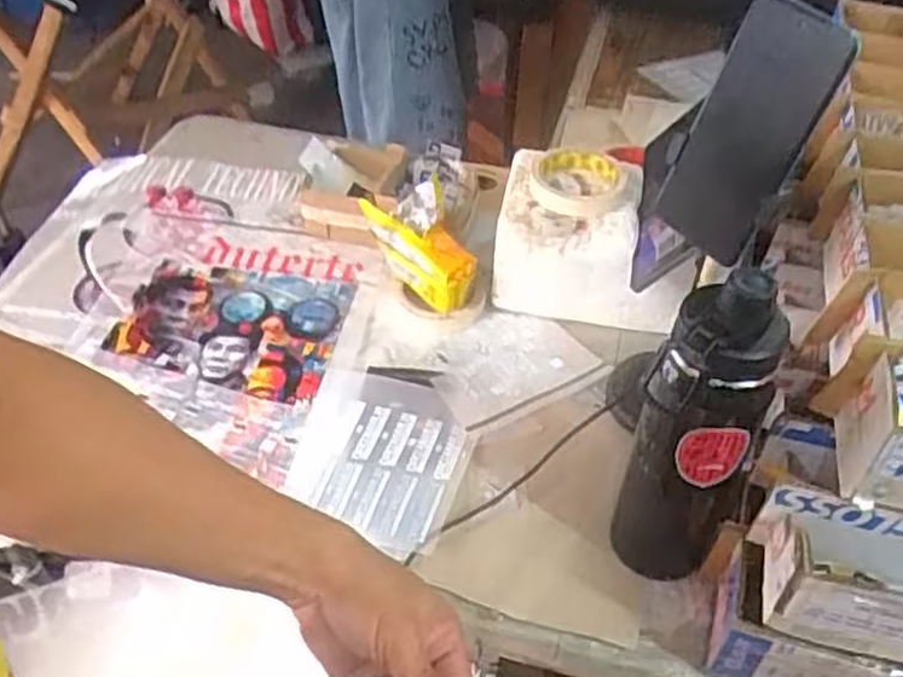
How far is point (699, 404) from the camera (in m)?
0.573
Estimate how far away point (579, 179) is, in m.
0.832
